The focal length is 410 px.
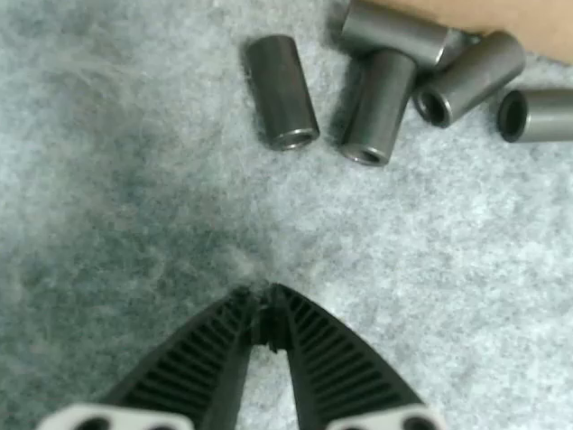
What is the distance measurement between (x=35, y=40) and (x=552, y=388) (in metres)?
0.210

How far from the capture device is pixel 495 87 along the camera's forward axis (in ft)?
0.439

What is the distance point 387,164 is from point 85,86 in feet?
0.350

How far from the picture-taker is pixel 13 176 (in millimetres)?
135

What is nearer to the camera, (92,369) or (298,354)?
(298,354)

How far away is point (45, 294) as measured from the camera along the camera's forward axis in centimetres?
13.0

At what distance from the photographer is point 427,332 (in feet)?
0.433

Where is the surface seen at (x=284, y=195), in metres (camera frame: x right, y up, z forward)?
(-0.001, 0.007, 0.137)

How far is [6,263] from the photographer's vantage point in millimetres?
131

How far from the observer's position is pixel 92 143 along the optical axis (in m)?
0.137

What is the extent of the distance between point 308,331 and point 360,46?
95mm

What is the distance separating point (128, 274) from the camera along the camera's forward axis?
0.431 feet

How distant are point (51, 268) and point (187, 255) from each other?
42mm

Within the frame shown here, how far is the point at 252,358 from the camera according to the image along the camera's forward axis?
0.422 feet

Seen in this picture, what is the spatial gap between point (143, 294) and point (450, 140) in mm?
116

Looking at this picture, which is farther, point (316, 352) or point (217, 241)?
point (217, 241)

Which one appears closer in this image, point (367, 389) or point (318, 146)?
point (367, 389)

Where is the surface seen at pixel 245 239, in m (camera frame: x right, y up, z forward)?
(-0.013, -0.008, 0.134)

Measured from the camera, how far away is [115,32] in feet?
0.474

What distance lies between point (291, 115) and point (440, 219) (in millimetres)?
62

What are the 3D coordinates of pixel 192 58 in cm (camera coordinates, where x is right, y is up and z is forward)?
(-3.3, 5.5, 14.4)
